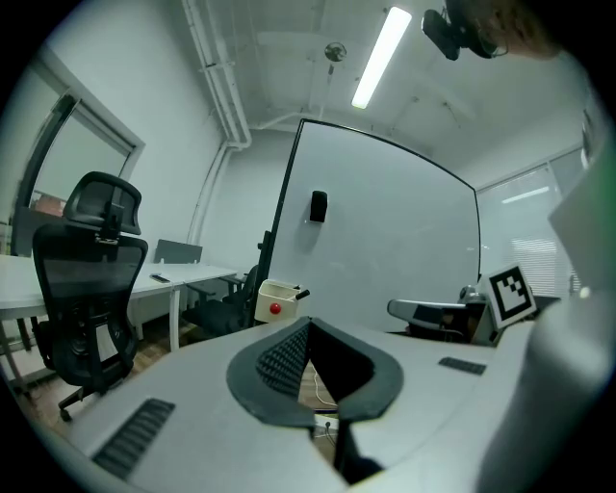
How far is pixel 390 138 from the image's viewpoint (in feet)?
7.04

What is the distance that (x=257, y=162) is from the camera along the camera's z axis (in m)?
2.18

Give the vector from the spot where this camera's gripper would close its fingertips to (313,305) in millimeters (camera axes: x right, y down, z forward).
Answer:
(13, 156, 382)

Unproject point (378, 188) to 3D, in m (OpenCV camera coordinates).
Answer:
(0.297, -0.244, 0.547)

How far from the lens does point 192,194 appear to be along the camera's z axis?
1634 mm

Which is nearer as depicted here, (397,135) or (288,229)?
(288,229)

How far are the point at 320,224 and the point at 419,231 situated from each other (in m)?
0.44

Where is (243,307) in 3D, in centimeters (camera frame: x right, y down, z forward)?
(-54.2, 52.4, 113.5)

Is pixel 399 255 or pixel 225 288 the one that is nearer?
pixel 399 255

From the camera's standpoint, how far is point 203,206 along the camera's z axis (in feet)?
6.24

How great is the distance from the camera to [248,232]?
2.10 m

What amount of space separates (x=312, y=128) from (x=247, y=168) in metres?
2.05

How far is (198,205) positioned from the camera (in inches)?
70.95

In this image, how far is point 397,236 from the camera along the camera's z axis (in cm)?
53.5

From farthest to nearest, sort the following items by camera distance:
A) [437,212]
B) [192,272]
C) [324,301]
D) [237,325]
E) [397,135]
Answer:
[397,135], [192,272], [237,325], [437,212], [324,301]

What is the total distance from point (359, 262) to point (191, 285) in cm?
119.3

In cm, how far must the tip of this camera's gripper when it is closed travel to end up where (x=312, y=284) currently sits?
39.6

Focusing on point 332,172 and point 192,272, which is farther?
point 192,272

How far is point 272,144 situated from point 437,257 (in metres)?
2.77

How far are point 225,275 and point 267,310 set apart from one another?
1549mm

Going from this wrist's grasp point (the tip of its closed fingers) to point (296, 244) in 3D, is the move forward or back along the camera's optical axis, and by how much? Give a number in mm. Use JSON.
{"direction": "forward", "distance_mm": 397}

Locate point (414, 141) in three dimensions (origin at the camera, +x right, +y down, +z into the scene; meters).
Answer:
(2.052, -2.029, 2.047)

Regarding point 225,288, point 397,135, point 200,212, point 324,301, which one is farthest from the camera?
point 397,135

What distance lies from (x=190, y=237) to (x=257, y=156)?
66.87 inches

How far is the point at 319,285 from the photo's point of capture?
1.636ft

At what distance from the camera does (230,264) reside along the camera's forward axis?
2.05 meters

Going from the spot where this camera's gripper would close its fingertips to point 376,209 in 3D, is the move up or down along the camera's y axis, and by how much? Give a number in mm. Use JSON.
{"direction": "up", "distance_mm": 201}
